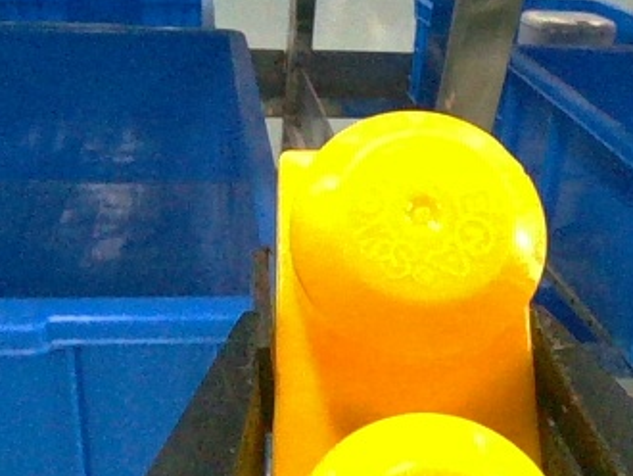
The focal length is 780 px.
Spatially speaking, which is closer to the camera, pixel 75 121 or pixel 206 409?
pixel 206 409

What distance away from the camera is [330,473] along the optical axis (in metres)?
0.074

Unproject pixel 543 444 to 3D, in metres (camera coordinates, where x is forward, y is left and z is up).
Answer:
(0.087, -0.025, -0.022)

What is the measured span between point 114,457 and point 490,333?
0.367 meters

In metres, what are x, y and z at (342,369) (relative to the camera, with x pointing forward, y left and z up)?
(0.084, -0.003, -0.014)

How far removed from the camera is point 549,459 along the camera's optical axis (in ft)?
0.281

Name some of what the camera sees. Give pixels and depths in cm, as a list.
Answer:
- orange-yellow block [405,308]: 7.7 cm

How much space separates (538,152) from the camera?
30.35 inches

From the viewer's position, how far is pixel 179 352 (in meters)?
0.376

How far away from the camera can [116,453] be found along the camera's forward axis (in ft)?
1.346

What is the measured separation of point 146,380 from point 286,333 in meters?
0.311

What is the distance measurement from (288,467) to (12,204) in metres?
0.761

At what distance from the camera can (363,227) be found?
75mm

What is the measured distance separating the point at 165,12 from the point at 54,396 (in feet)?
3.002

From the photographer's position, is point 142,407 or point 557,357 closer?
point 557,357

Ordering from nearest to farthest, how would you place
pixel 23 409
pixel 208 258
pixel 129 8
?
1. pixel 23 409
2. pixel 208 258
3. pixel 129 8

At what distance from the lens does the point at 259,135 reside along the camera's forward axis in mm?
548

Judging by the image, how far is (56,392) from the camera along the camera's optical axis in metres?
0.379
